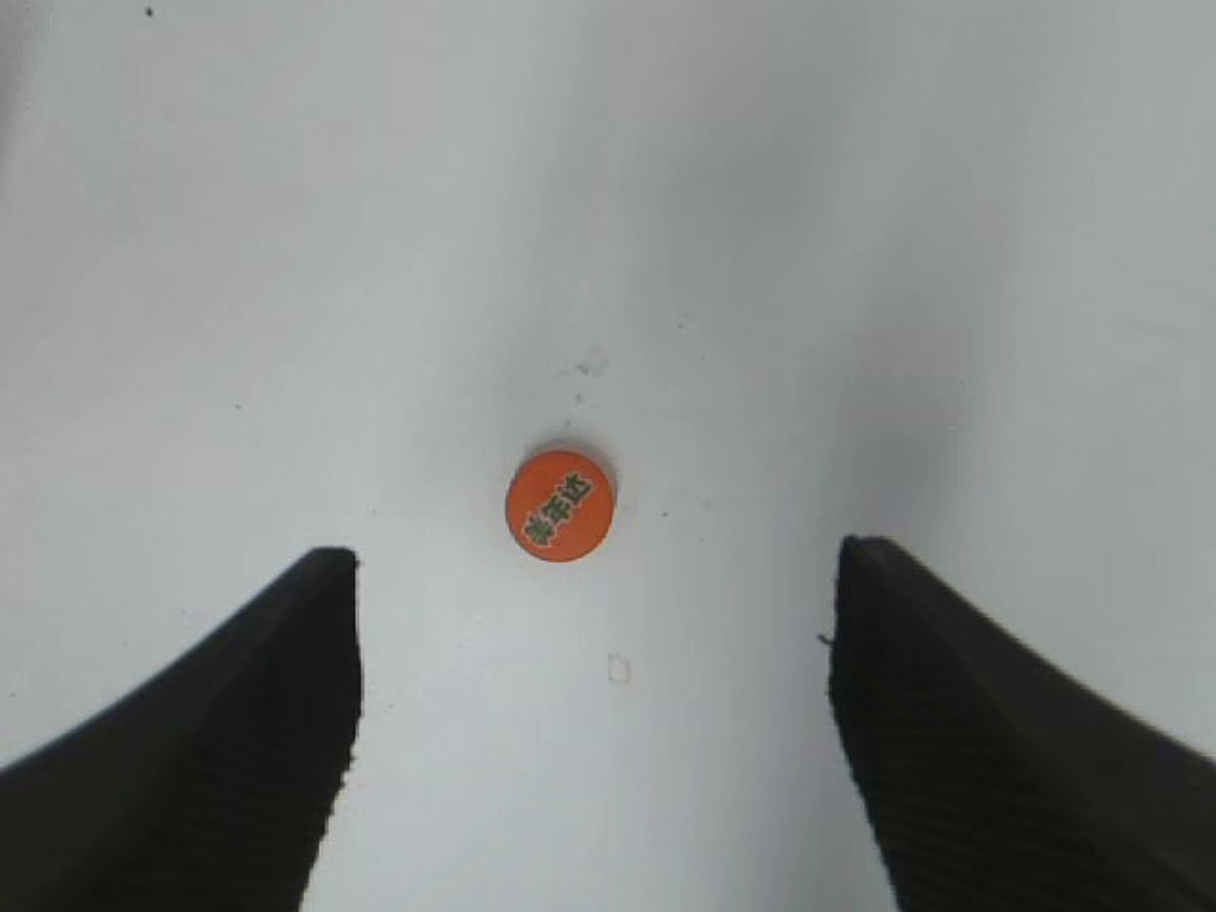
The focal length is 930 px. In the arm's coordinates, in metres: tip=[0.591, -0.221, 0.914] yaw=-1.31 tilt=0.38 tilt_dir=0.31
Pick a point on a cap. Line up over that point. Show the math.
Cap: pixel (561, 498)
Going straight down, the gripper lands at: (603, 499)
Error right in the picture ≈ -0.011 m
Error up in the picture ≈ 0.001 m
Picture right, in the arm's axes = (cos(yaw), sin(yaw)) = (cos(-1.31), sin(-1.31)) = (0.258, -0.966)
Picture up, in the arm's axes = (-sin(yaw), cos(yaw)) = (0.966, 0.258)
Move = error right × picture right + error up × picture up = -0.011 × (0.258, -0.966) + 0.001 × (0.966, 0.258) = (-0.002, 0.011) m
Goal = tip + move = (0.591, -0.221) + (-0.002, 0.011) = (0.589, -0.210) m
Distance to move = √((-0.002)² + 0.011²) = 0.011 m
Lined up already (within 0.02 m)? 0.011 < 0.02, so yes
